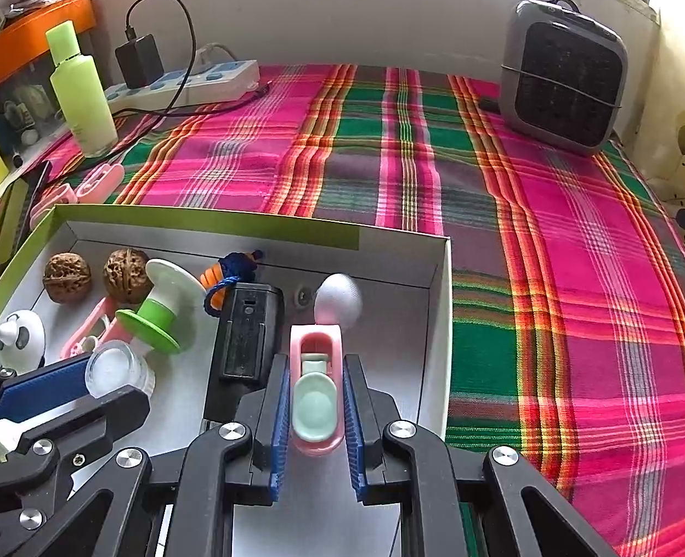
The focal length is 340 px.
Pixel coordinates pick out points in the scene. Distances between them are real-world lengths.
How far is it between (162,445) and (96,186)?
20.0 centimetres

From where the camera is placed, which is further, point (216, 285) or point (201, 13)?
point (201, 13)

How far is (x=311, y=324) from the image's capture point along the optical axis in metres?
0.15

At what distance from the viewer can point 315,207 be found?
194 millimetres

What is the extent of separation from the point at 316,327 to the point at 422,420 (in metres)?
0.05

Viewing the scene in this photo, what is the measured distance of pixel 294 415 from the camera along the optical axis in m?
0.10

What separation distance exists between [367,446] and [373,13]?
1.641 feet

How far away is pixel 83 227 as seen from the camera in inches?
6.78

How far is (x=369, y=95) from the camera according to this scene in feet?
0.99

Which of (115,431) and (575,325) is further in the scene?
(575,325)

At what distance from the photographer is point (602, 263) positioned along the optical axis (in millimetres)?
170

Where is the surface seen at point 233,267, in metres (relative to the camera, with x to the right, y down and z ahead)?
(-0.047, -0.005, 0.142)

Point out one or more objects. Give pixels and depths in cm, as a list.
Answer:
- white ball [339, 300]: 12.8 cm
- pink clip [315, 407]: 10.1 cm
- jar [114, 369]: 10.7 cm

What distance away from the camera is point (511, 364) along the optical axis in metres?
0.14

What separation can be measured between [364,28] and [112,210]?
1.385 ft

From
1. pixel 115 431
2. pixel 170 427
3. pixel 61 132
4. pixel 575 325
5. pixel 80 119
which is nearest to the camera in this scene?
pixel 115 431

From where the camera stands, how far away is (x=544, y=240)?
0.18 meters

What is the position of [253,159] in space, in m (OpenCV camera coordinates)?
(-0.062, -0.085, 0.224)
